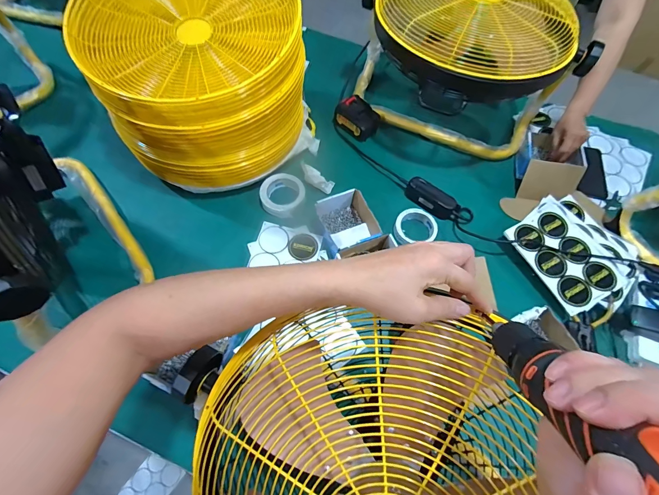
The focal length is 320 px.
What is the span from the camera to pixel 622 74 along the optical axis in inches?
73.69

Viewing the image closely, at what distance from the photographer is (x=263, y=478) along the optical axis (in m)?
0.37

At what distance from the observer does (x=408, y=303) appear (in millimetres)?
255

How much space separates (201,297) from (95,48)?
0.65 metres

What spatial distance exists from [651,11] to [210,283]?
112.59 inches

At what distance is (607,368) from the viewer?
0.17 metres

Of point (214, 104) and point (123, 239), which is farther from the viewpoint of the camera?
point (123, 239)

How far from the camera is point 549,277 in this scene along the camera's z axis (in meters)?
0.69

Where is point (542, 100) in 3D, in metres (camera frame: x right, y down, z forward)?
(0.557, -0.384, 0.833)

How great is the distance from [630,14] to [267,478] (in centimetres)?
110.7

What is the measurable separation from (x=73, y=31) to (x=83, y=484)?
4.286 ft

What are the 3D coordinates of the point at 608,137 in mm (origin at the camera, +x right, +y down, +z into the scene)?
(783, -308, 894)

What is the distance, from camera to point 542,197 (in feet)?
2.56

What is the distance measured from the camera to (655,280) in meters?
0.69

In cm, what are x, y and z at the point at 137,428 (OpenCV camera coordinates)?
(-36.2, 34.1, 60.3)

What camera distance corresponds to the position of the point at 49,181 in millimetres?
546

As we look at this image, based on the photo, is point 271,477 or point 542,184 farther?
point 542,184

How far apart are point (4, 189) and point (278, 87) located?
0.49 meters

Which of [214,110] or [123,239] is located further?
[123,239]

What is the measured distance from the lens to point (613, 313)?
667 millimetres

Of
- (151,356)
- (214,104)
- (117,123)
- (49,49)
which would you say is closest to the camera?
(151,356)

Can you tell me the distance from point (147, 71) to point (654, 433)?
83.4 cm

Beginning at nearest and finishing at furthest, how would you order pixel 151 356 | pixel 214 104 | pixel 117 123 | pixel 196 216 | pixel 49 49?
pixel 151 356
pixel 214 104
pixel 117 123
pixel 196 216
pixel 49 49
